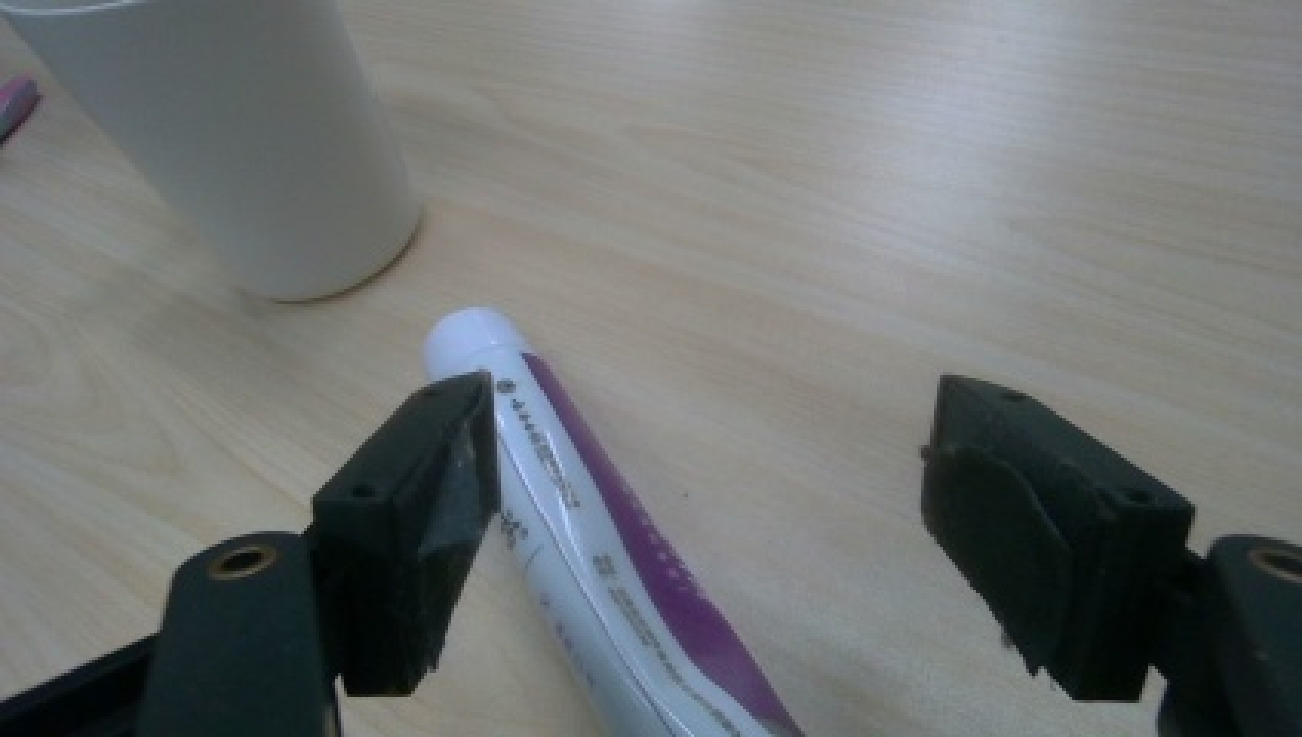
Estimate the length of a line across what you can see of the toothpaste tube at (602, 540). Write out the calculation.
Real size ≈ 2.7 cm
Edge pixels: (530, 588), (643, 513)
Apparent size = sqrt((643 - 530)^2 + (588 - 513)^2) = 136 px
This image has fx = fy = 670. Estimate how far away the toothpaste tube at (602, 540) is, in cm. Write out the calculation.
Depth = focal length * real size / apparent size = 670 * 2.7 / 136 = 13.3 cm
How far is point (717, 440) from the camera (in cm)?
17.5
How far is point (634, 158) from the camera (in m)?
0.253
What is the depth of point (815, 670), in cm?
13.8
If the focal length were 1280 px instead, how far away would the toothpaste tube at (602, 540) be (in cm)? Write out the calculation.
Depth = focal length * real size / apparent size = 1280 * 2.7 / 136 = 25.4 cm
